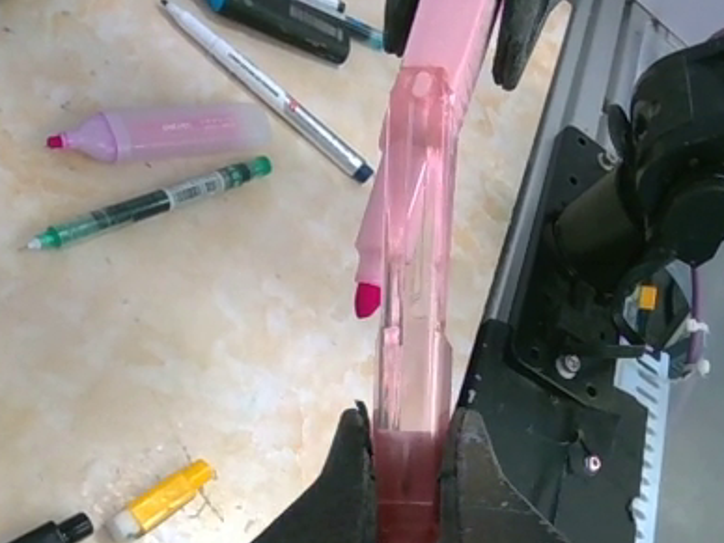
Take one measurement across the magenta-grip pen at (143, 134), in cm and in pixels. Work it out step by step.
Actual size: about 10.0 cm
Edge pixels: (47, 140), (268, 128)
Size in the image = sqrt((268 - 47)^2 + (140 - 128)^2) = 221 px
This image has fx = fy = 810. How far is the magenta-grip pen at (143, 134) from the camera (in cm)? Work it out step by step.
Depth = focal length * actual size / size in the image = 810 * 10.0 / 221 = 36.7 cm
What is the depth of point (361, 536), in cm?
9.1
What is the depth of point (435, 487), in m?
0.131
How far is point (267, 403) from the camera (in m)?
0.341
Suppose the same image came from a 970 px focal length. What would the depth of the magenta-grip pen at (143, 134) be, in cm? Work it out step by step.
Depth = focal length * actual size / size in the image = 970 * 10.0 / 221 = 43.9 cm
